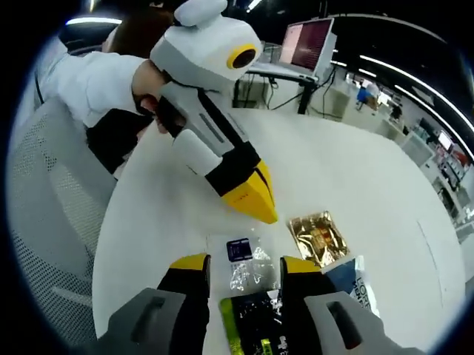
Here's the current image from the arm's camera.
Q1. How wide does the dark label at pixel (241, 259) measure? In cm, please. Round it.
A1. It measures about 2cm.

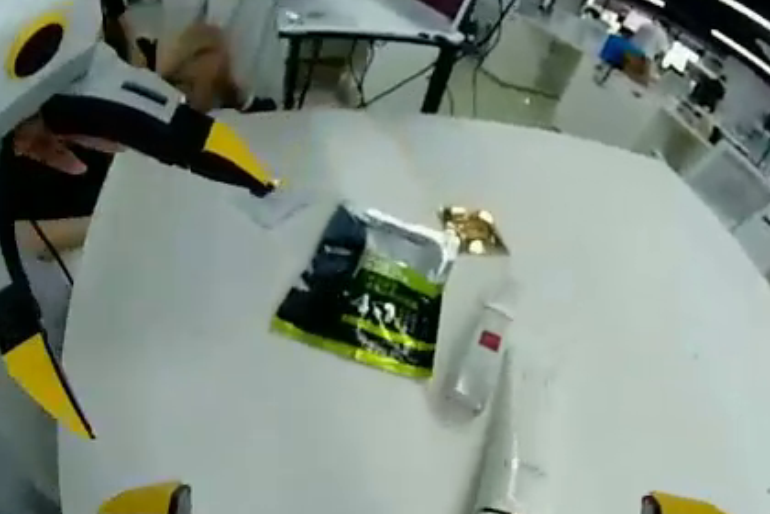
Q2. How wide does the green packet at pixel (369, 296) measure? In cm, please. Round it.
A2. It measures about 11cm.

